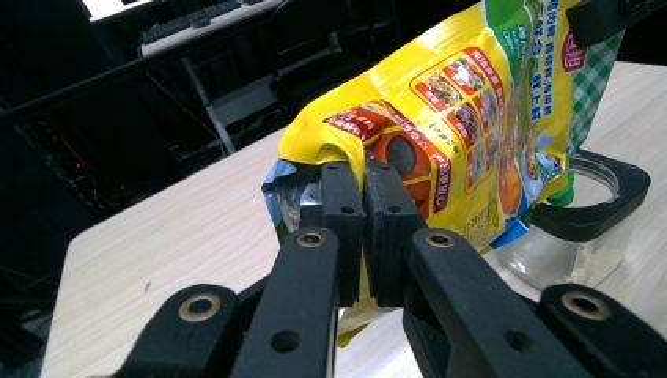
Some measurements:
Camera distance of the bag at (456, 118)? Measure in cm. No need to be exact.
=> I'd say 14 cm.
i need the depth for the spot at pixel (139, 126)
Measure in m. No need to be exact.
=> Roughly 1.55 m from the viewpoint.
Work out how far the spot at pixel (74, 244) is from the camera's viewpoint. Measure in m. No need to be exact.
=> I'd estimate 0.51 m.
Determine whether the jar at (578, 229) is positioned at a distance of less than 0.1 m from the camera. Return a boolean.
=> False
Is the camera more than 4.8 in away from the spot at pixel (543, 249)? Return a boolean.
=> True
